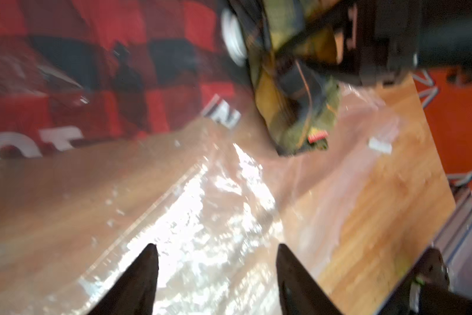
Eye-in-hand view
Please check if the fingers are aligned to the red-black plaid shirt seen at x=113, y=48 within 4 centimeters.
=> nope
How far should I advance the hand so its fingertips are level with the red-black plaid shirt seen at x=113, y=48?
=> 9.7 centimeters
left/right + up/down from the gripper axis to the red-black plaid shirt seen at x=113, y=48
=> 7.5 centimeters to the left, 8.0 centimeters up
